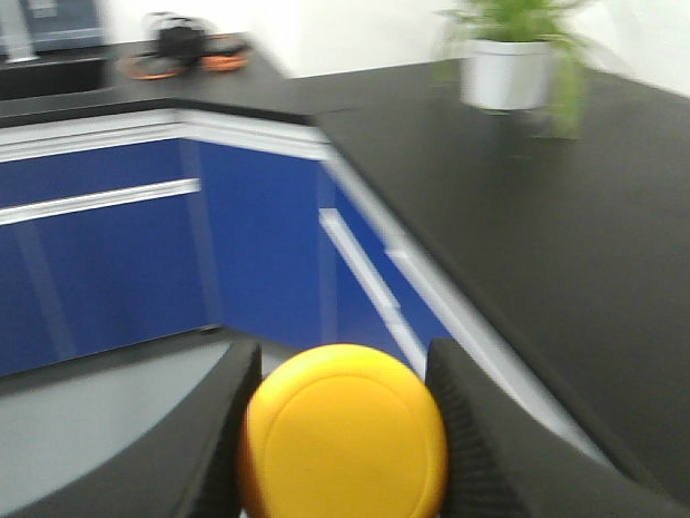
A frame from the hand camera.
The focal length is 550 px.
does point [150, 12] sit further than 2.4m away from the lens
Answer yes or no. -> no
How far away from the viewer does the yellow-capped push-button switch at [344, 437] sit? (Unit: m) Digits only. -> 0.09
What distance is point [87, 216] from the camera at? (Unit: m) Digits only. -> 1.35
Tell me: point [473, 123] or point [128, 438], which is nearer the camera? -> point [473, 123]
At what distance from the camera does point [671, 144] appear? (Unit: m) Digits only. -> 0.91
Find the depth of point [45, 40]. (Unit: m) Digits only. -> 1.67
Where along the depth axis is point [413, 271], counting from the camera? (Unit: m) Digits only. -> 0.77
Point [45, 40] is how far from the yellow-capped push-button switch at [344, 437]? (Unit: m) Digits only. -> 1.95
